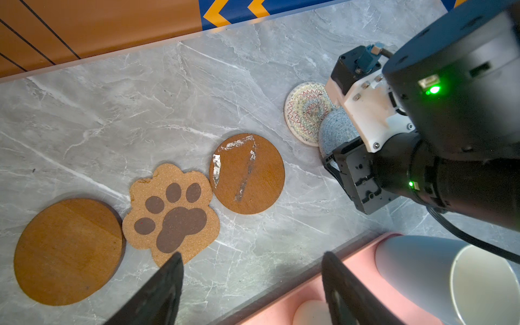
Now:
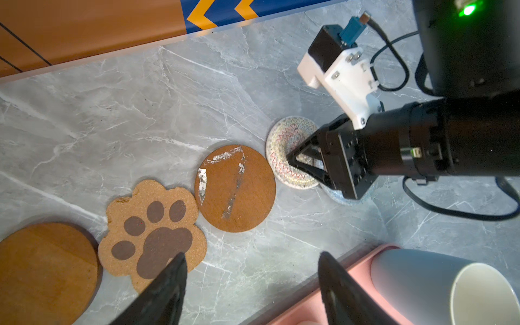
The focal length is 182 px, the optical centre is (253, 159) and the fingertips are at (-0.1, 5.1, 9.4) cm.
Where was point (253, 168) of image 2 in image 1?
[264, 156]
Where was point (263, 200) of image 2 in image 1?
[272, 185]
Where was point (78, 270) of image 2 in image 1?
[105, 241]
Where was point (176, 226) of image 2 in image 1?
[192, 207]
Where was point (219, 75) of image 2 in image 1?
[232, 69]
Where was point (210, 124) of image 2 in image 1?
[224, 115]
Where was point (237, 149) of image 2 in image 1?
[249, 138]
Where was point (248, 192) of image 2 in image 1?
[258, 178]
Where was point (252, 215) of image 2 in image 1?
[262, 199]
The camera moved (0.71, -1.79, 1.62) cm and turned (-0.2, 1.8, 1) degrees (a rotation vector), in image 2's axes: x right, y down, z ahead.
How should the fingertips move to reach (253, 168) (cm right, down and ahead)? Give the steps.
In image 1: (264, 156)
Lens distortion: small
With the camera's turn undone = (264, 156) rotated by (0.2, -1.8, -1) degrees = (258, 155)
Shift in y = 155 - 168 = -13 px
Pixels from centre = 155 - 159 = -4 px
Depth = (focal length * move down - pixels from centre * move ahead) / shift = (182 * (-1.79) - (-4) * 1.62) / (-13) = (-325.78 - (-6.48)) / (-13) = -319.3 / (-13) = 24.6 cm
Right of the camera = (x - centre x) * depth / focal length = (253 - 253) * 24.6 / 182 = 0.0 cm
Down from the camera = (y - centre y) * depth / focal length = (168 - 159) * 24.6 / 182 = 1.2 cm
Offset = (right, down, depth) - fingertips = (0.0, 1.2, 24.6) - (-0.1, 5.1, 9.4) = (0.1, -3.9, 15.2) cm
Between the fingers? no
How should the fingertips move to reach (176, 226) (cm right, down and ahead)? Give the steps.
In image 1: (192, 207)
Lens distortion: small
With the camera's turn undone = (192, 207) rotated by (0.2, -1.8, -1) degrees = (186, 208)
Shift in y = 208 - 226 = -18 px
Pixels from centre = 208 - 159 = 49 px
Depth = (focal length * move down - pixels from centre * move ahead) / shift = (182 * (-1.79) - 49 * 1.62) / (-18) = (-325.78 - 79.38) / (-18) = -405.16 / (-18) = 22.5 cm
Right of the camera ~ -9.5 cm
Down from the camera ~ 7.8 cm
Offset = (right, down, depth) - fingertips = (-9.5, 7.8, 22.5) - (-0.1, 5.1, 9.4) = (-9.4, 2.7, 13.1) cm
Between the fingers? no
